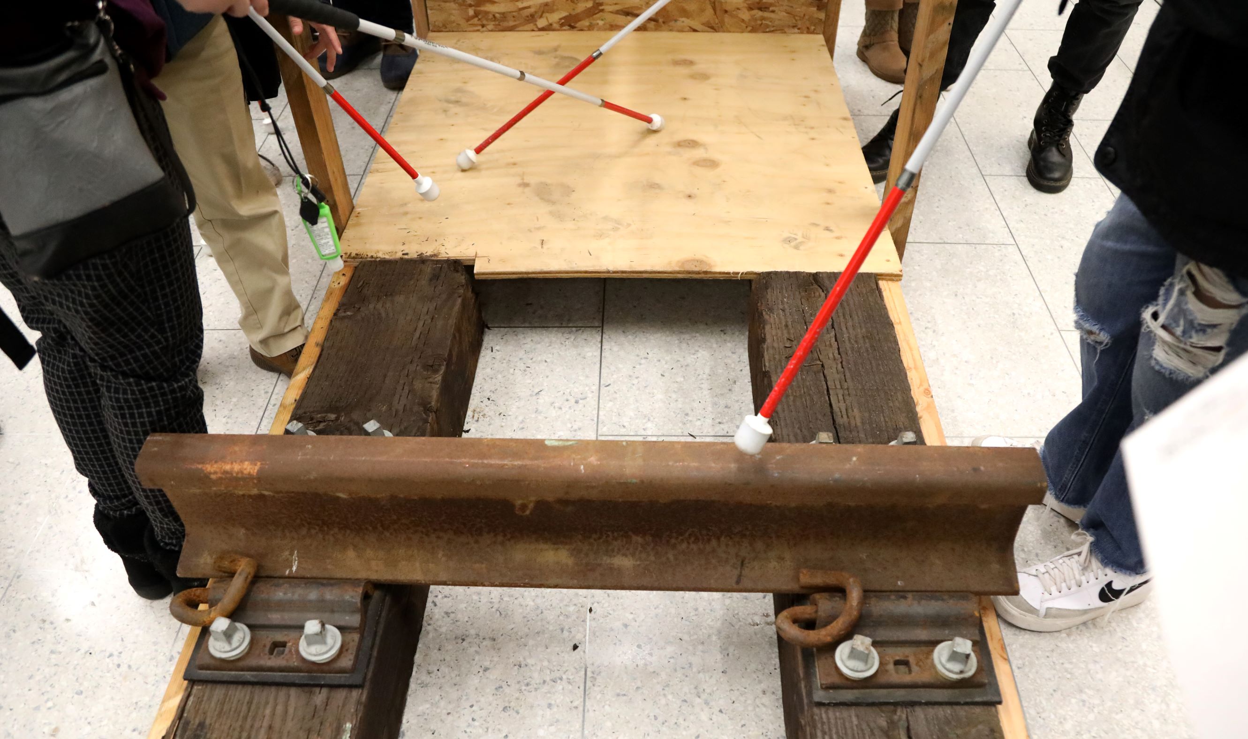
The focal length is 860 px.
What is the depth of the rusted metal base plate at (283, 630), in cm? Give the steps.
Edge pixels: (201, 630), (375, 637)
Physical size ≈ 24.4 cm
Size in the image = √((375 - 201)² + (637 - 630)²) = 174 px
Depth = focal length × physical size / size in the image = 860 × 24.4 / 174 = 120.6 cm
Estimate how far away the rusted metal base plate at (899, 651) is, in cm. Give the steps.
Edge pixels: (813, 653), (990, 654)
Physical size ≈ 24.1 cm
Size in the image = √((990 - 813)² + (654 - 653)²) = 177 px
Depth = focal length × physical size / size in the image = 860 × 24.1 / 177 = 117.1 cm
